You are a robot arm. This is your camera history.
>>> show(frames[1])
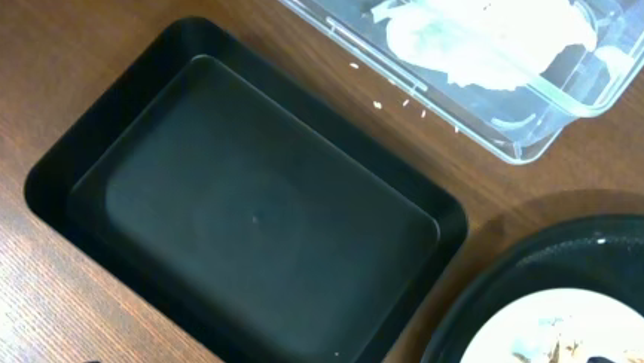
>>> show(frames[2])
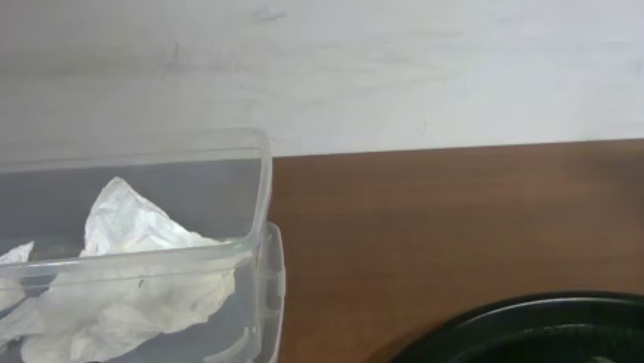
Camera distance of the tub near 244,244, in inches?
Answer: 10.3
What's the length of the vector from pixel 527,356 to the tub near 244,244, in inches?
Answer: 7.8
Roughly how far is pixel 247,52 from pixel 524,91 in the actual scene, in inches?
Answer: 13.5
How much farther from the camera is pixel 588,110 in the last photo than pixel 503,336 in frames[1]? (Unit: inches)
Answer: 10.6
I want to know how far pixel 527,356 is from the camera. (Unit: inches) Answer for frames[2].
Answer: 12.0
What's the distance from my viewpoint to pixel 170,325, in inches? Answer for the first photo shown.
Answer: 13.9
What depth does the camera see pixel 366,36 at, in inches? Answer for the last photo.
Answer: 22.5
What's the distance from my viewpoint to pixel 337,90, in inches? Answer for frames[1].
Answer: 16.2
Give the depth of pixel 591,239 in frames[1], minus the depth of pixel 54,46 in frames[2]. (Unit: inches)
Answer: -7.8
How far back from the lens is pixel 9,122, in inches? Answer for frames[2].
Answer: 24.0
